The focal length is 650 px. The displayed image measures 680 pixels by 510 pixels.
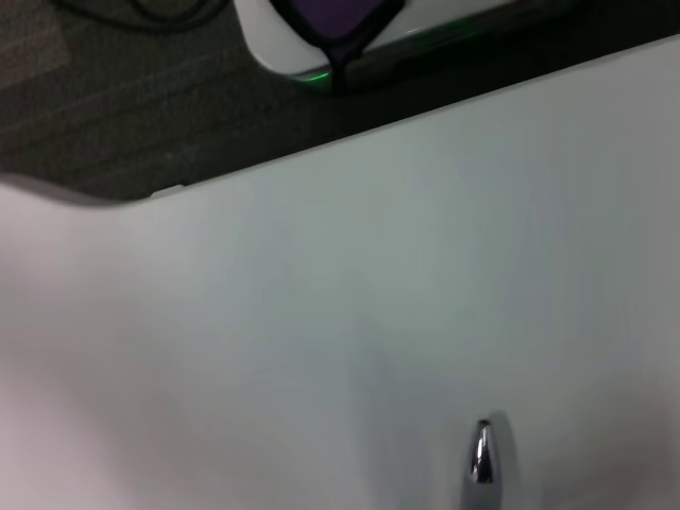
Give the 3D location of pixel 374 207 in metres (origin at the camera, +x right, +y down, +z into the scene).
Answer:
(0.012, -0.015, 0.190)

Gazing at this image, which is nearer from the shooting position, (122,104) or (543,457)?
(543,457)

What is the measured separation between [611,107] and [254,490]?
0.522 feet

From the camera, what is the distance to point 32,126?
107.3cm

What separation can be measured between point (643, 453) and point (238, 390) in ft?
0.40

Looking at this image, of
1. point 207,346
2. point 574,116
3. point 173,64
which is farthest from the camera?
point 173,64

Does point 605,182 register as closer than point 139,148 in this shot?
Yes

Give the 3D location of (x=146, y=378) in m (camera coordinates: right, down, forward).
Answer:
(-0.061, 0.040, 0.214)

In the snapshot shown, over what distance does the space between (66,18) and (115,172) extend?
0.25 metres

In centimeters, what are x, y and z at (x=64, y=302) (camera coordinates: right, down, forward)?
(-8.8, 1.5, 21.4)

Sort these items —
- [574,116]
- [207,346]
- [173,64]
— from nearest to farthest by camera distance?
[574,116]
[207,346]
[173,64]

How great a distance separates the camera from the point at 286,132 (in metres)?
0.99

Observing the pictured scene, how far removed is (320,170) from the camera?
19.0 cm

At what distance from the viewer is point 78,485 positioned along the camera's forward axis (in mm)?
228

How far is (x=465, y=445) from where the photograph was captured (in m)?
0.20

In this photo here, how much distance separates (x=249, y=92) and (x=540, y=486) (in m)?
0.88

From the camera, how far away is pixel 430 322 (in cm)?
19.4

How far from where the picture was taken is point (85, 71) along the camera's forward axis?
1.04 meters

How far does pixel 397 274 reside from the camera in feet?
0.63

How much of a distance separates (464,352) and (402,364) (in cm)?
1.9

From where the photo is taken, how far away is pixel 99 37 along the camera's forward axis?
3.362 feet

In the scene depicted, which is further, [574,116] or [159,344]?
[159,344]

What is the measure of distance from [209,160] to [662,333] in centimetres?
90.8
